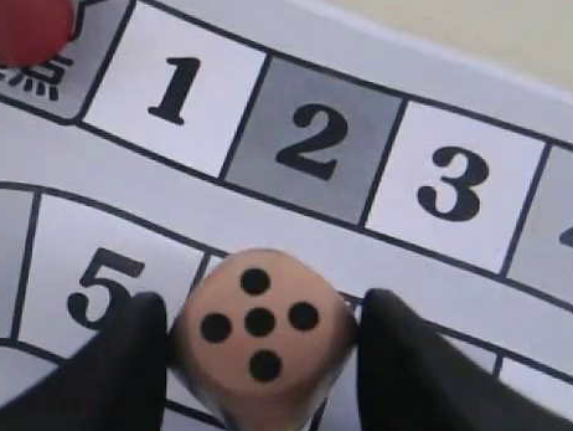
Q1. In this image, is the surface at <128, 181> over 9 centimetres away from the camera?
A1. Yep.

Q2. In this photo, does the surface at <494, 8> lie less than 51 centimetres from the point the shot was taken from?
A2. Yep.

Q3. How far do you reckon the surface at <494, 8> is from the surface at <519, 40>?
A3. About 1.3 centimetres.

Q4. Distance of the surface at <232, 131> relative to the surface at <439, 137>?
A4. About 6.6 centimetres.

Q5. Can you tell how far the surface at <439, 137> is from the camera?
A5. About 19.8 centimetres.

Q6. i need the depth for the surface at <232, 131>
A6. About 19.1 centimetres.

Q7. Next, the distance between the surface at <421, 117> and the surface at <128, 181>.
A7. About 9.5 centimetres.

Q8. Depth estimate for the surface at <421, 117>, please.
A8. About 19.9 centimetres.

